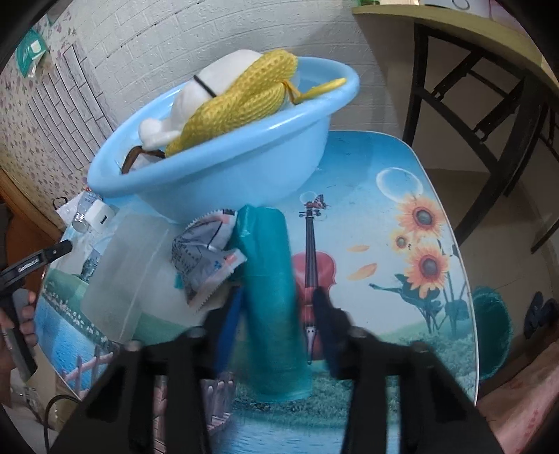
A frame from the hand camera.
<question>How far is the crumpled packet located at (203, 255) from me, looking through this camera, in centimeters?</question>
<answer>The depth is 12.9 cm.</answer>
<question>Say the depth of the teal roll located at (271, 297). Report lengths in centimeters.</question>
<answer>Around 11.6 cm.</answer>
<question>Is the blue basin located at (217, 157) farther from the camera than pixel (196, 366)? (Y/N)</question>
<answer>Y</answer>
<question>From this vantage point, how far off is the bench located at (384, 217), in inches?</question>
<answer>Around 6.2 in.</answer>
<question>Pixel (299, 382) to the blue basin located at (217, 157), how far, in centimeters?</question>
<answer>~11.5 cm</answer>
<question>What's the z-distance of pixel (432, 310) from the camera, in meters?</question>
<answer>Depth: 0.110 m.</answer>
